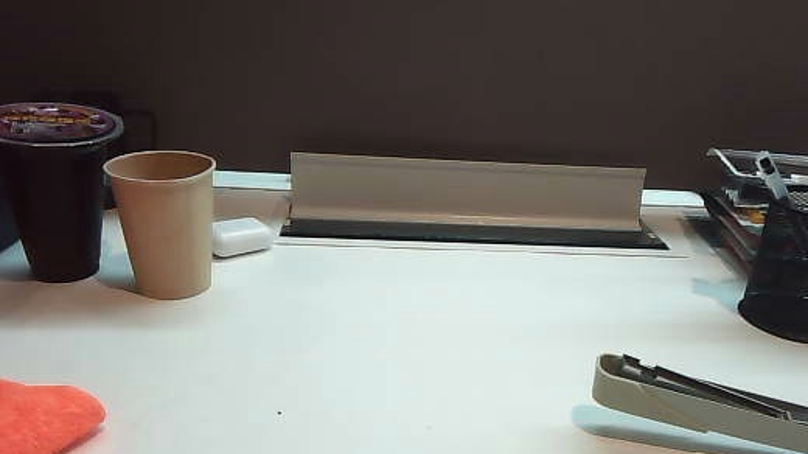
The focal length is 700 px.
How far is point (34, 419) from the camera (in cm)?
35.2
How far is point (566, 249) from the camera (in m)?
0.677
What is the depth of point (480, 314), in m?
0.539
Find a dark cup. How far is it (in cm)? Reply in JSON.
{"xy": [48, 143], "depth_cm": 46.9}
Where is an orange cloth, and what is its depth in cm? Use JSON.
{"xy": [14, 426], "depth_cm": 34.6}
